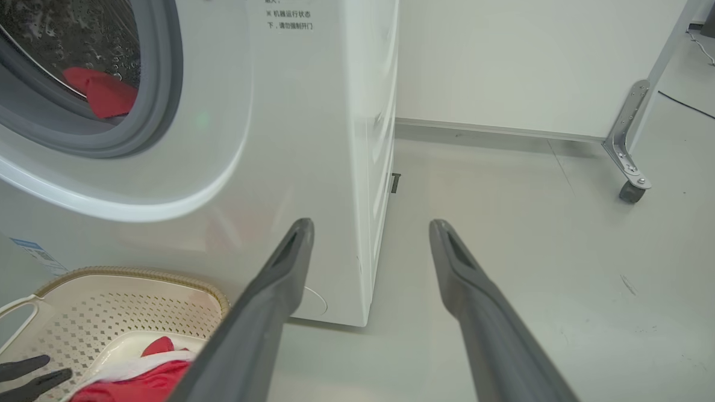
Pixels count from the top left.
Operator: Guess how far point (43, 222) is from the lens. (in millimetres)
Robot: Point (43, 222) sits about 378 mm away.
Operator: How far apart, point to point, are point (109, 390) and point (43, 222) in millimetres?
Robot: Approximately 240 mm.
Operator: Checking: how far is point (109, 390) from my camera right now in millimetres?
Robot: I'd say 316 mm.
